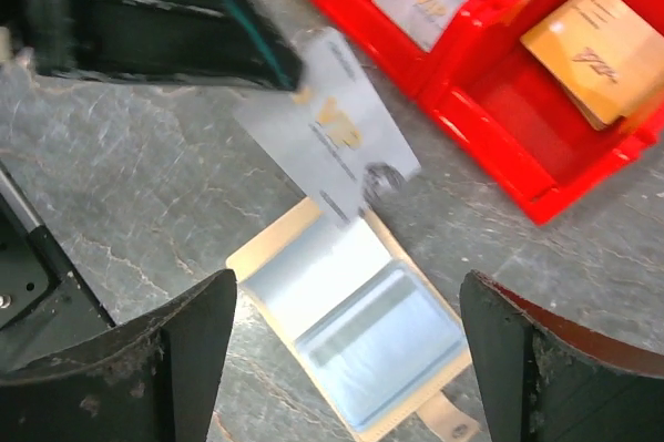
<question>To close the sideways distance to the tan block at x=604, y=51, should the arm shift left or right as seen by the wrist camera?
[A] left
[B] right</question>
<answer>B</answer>
<question>If a reach ended at the light grey credit card at x=327, y=129 instead of the tan block at x=604, y=51, which way must the arm go to fix it, right or left?
[A] right
[B] left</question>
<answer>A</answer>
<question>If you ran a tape measure from the lens to each object, which of the tan block at x=604, y=51 or the light grey credit card at x=327, y=129 would give the smaller reading?
[A] the light grey credit card
[B] the tan block</question>
<answer>A</answer>
<question>Cutting away the image from the top down, is the tan block at x=604, y=51 gone before the light grey credit card at x=327, y=129?
[A] yes
[B] no</question>
<answer>A</answer>
